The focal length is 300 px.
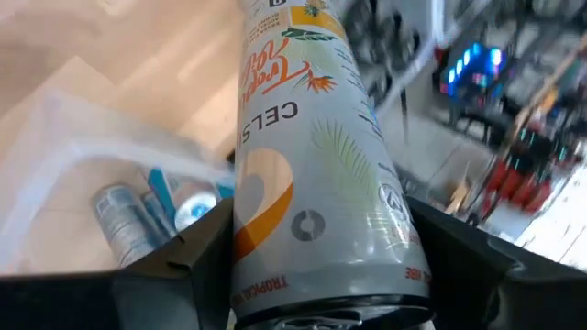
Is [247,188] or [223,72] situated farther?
[223,72]

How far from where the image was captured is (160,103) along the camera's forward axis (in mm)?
358

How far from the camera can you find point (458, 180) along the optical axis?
3736 mm

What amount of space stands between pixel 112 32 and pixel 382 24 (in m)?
0.271

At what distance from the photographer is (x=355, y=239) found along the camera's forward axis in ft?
0.230

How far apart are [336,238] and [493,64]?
3.339 m

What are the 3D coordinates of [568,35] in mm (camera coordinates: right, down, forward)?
(2389, -1096, 2547)

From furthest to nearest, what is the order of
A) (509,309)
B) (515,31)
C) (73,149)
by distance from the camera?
(515,31), (73,149), (509,309)

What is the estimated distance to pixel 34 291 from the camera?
3.8 centimetres

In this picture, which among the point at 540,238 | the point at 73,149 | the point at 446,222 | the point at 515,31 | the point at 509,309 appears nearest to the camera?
the point at 509,309

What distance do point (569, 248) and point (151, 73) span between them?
15.380ft

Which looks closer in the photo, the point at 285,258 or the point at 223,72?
the point at 285,258

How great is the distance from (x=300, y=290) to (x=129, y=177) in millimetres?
373

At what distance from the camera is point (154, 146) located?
0.380m

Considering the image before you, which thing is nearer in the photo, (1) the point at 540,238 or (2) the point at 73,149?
(2) the point at 73,149

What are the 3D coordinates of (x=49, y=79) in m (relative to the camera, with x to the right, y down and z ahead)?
(-0.222, -0.077, 0.273)

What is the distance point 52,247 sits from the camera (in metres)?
0.355

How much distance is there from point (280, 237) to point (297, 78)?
5.5cm

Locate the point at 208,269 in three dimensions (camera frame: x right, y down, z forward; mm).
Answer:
(-20, 26, 72)

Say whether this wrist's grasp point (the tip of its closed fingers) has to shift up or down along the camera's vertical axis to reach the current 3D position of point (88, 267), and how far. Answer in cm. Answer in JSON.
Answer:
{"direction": "down", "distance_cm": 12.3}

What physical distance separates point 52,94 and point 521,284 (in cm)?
36.1

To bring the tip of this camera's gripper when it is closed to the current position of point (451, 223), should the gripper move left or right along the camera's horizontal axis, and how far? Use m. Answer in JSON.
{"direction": "right", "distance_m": 0.034}

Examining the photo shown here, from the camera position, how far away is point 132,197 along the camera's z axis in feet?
1.220

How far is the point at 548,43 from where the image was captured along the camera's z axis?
2615 mm

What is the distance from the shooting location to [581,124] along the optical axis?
2696 millimetres

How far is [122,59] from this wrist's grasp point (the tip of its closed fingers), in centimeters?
29.6

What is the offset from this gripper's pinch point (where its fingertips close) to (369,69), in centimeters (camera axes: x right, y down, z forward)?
(8.0, -12.6, 23.0)
